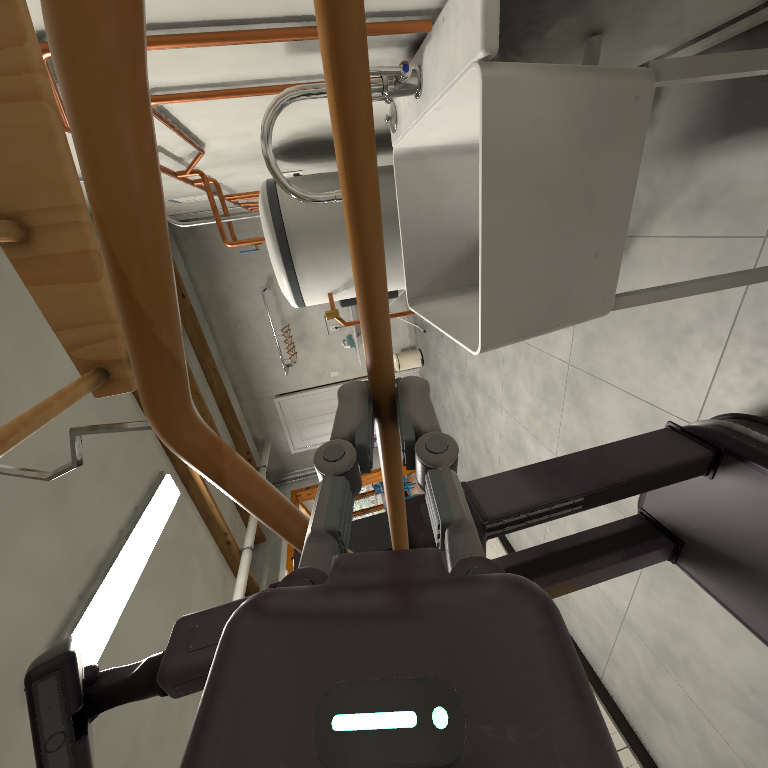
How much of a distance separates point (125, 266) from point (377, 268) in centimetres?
6.6

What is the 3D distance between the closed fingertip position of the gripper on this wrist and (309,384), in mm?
4423

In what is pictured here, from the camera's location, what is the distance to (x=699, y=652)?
1263 mm

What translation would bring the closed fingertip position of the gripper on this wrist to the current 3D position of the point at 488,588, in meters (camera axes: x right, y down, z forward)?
(0.017, 0.023, -0.068)

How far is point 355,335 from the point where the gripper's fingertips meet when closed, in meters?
3.652

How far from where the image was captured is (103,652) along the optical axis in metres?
1.538

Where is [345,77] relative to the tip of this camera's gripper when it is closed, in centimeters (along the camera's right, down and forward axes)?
(-0.8, -7.3, -5.6)

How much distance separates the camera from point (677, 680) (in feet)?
4.572

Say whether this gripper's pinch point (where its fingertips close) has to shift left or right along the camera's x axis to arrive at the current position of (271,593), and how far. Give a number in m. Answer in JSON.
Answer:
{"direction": "left", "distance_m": 0.020}

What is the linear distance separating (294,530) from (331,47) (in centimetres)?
17.9

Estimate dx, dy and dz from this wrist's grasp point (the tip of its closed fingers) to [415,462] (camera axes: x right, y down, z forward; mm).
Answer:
(10, 15, -16)

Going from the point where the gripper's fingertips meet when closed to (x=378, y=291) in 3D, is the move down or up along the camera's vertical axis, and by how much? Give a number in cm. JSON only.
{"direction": "up", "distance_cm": 3.7}

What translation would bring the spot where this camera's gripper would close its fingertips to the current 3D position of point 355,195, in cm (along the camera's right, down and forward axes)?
(-0.7, -5.6, -4.3)

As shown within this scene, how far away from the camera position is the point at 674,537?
962mm

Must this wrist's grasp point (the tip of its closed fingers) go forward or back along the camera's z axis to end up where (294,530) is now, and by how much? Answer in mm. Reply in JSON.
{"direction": "forward", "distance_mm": 45}

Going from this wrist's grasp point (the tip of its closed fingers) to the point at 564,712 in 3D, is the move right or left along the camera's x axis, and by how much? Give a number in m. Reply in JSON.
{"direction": "right", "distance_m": 0.022}

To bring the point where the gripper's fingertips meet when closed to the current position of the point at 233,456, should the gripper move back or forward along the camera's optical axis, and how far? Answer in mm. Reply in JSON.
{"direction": "forward", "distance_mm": 20}

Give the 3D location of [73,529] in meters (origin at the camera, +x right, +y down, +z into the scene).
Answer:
(-1.492, 0.699, 1.522)

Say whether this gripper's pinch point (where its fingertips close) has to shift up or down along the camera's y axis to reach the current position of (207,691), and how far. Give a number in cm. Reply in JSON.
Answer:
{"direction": "down", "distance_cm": 3.4}
